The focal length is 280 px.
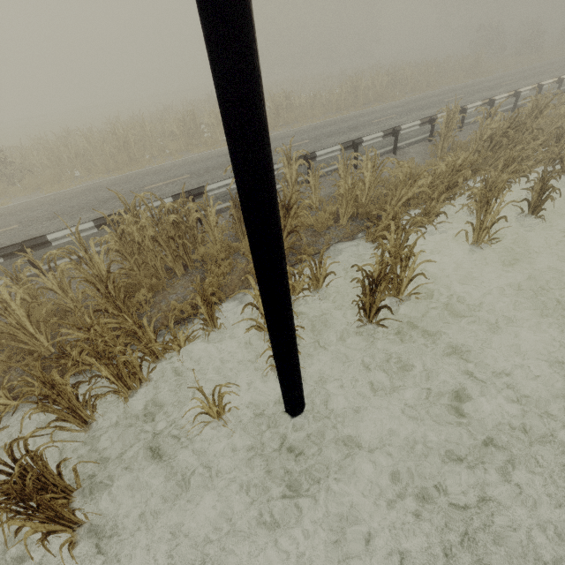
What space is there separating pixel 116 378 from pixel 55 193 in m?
11.8

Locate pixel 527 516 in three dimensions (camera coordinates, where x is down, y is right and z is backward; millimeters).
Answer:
(2560, 2686, -3098)

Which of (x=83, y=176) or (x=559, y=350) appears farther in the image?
(x=83, y=176)

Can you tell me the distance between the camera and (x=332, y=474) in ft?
11.8

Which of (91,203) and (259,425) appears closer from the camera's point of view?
(259,425)

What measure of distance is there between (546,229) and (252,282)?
315 inches

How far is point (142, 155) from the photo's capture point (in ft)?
52.1

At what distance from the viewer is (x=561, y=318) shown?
516 centimetres

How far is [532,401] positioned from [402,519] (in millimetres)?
2588

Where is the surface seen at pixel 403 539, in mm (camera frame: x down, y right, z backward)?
(2777, 1310, -3049)

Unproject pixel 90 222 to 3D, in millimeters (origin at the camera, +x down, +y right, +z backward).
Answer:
(-1504, -4776, -7027)

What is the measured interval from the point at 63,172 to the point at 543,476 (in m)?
20.1

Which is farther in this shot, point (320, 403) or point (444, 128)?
point (444, 128)

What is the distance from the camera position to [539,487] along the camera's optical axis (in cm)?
328

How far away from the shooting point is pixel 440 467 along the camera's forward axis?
11.6ft

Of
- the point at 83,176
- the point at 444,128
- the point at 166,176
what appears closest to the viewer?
the point at 444,128

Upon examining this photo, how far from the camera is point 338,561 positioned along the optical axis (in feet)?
9.75

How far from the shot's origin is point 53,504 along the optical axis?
2.76 m

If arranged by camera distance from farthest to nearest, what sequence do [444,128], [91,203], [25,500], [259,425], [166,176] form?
[166,176], [91,203], [444,128], [259,425], [25,500]

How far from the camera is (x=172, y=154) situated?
15.9 metres

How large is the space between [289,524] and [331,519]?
49 centimetres

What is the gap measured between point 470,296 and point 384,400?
320cm

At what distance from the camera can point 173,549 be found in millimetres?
3176
